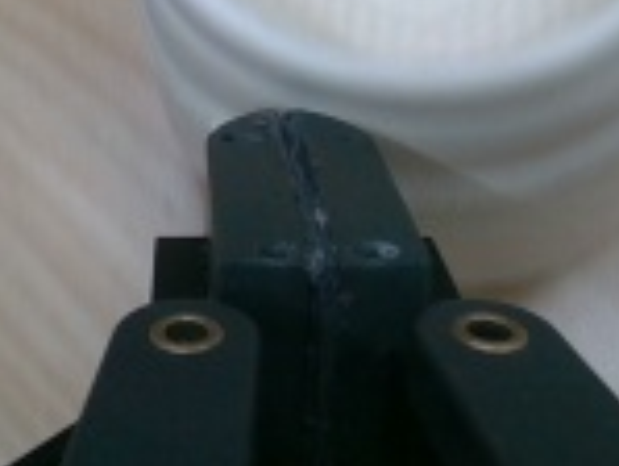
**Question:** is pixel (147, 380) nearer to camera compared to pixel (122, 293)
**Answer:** yes

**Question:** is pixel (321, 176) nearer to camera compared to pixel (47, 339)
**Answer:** yes

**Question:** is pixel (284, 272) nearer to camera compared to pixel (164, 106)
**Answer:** yes

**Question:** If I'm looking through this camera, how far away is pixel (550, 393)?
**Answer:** 7.0 cm

